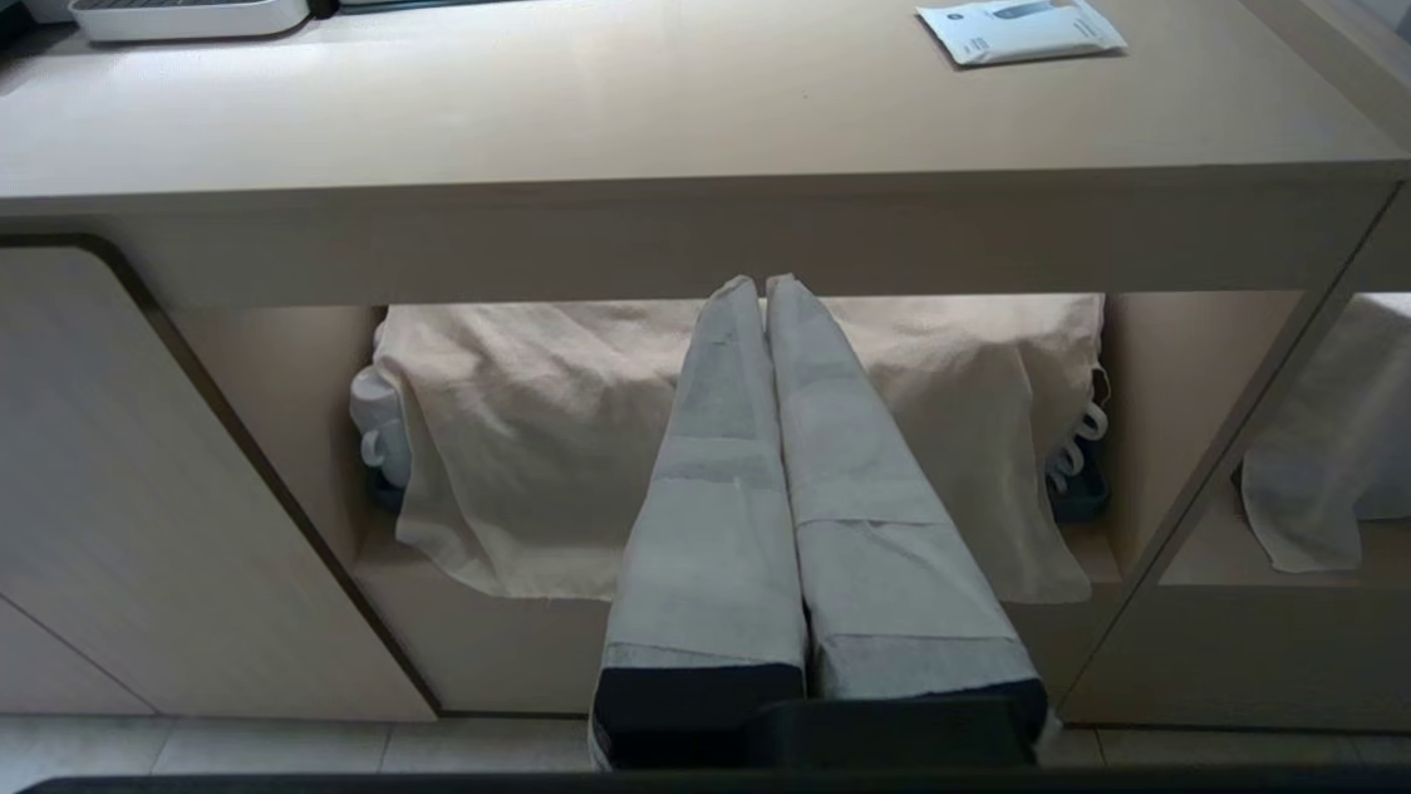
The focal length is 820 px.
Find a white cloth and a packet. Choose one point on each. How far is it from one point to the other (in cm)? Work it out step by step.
White cloth: pixel (1375, 446), depth ≈ 76.1 cm
Packet: pixel (1046, 25), depth ≈ 58.1 cm
Offset across the image ≈ 50.7 cm
Depth offset = 76.1 - 58.1 = 18.0 cm
Total distance = sqrt(offset across the image^2 + depth offset^2) = sqrt(50.7^2 + 18.0^2) = 53.8 cm
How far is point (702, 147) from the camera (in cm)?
50.0
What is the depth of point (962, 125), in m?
0.502
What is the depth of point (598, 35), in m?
0.626
